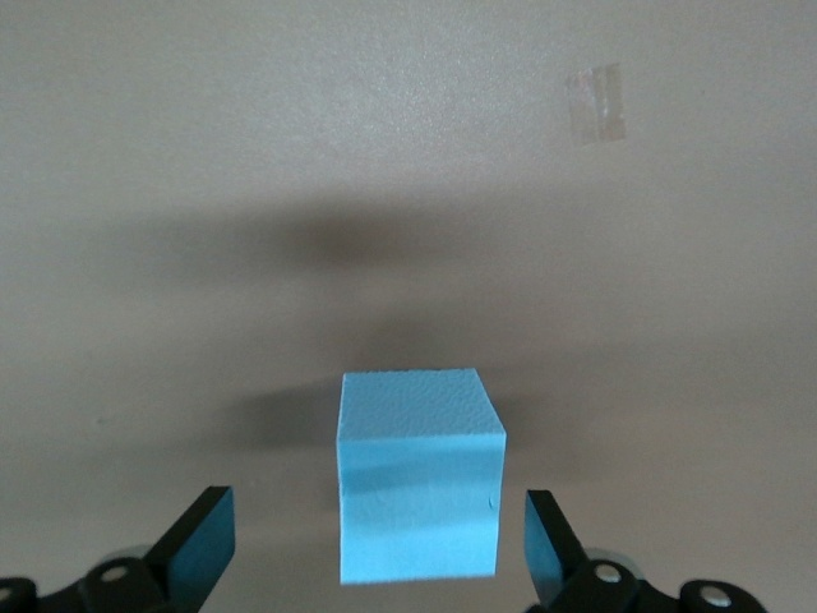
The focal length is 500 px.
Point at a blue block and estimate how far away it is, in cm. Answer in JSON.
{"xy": [421, 433], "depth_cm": 17.9}
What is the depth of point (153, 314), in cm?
20.9
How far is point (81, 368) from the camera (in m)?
0.213
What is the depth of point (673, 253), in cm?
21.9
